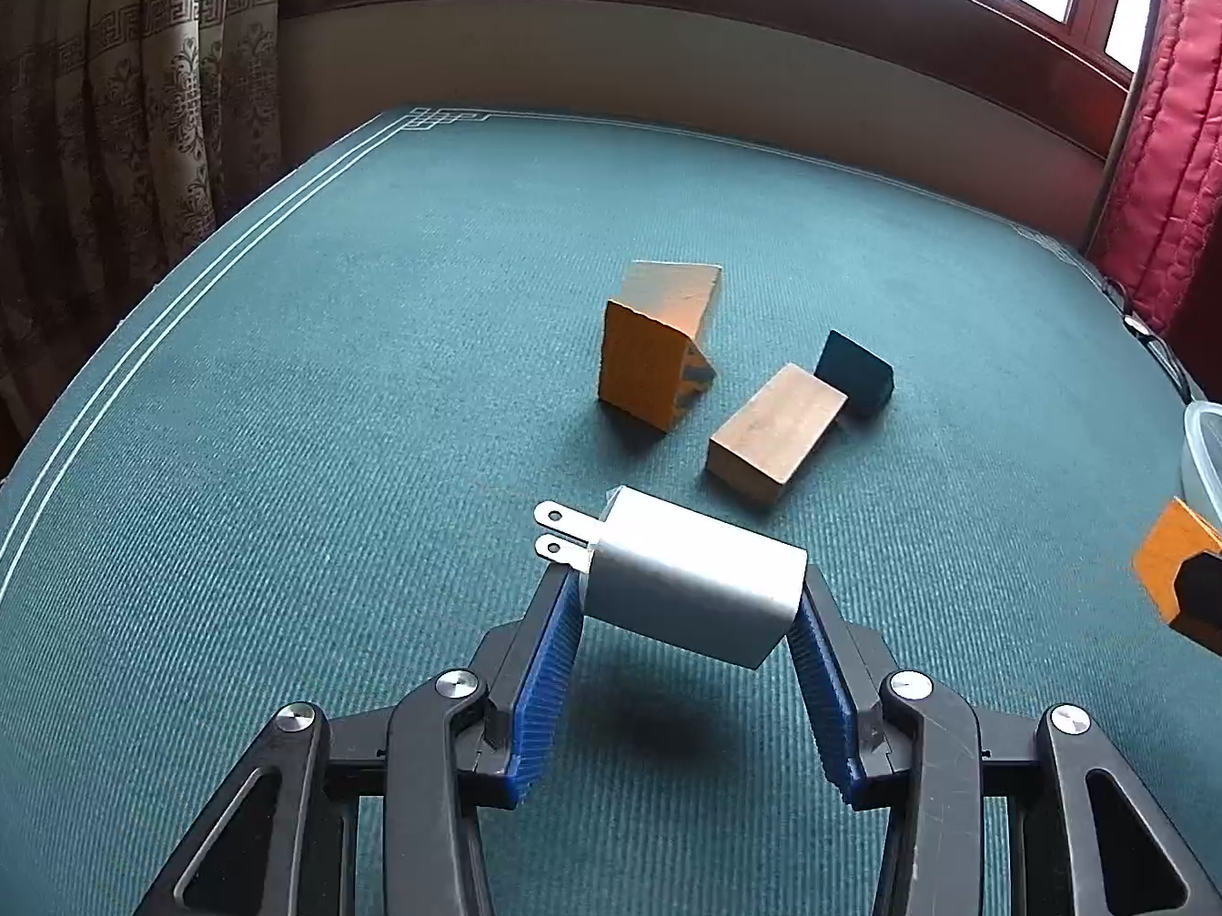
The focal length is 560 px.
the plain wooden block width across:
2.8 centimetres.
the white plug adapter depth value:
10.5 centimetres.
the plain wooden block camera distance:
18.3 centimetres.
the orange wedge depth (from camera):
17.4 centimetres.
the green table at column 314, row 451 camera depth:
15.7 centimetres.
